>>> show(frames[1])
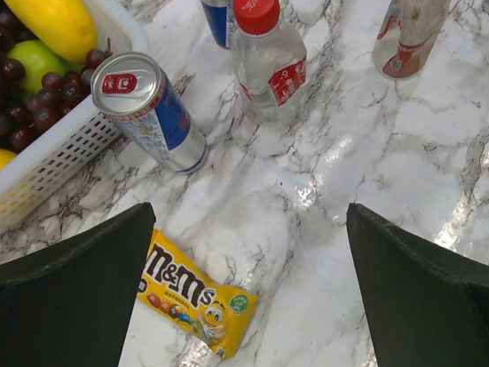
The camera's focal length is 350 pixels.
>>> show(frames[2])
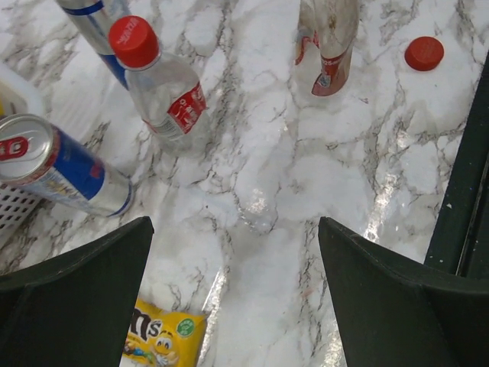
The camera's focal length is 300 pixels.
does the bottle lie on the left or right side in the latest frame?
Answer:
left
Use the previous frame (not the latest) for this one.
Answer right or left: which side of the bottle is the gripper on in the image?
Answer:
left
